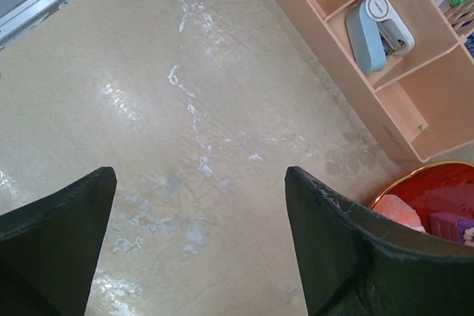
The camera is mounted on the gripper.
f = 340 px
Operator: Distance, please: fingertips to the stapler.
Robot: 24.8 cm
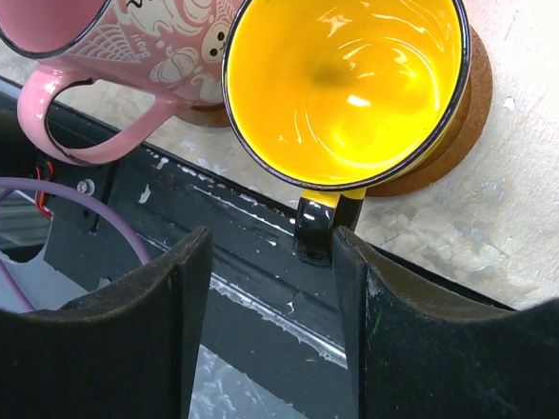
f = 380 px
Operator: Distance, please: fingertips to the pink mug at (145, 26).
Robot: 9.6 cm
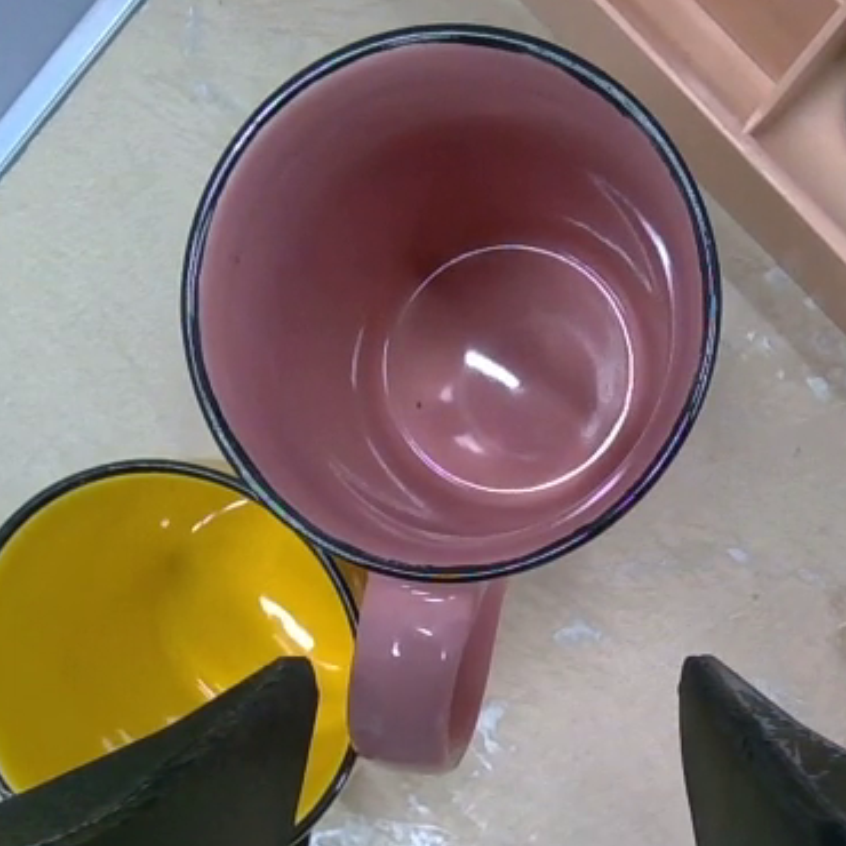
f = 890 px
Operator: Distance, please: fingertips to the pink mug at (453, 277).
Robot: 13.2 cm
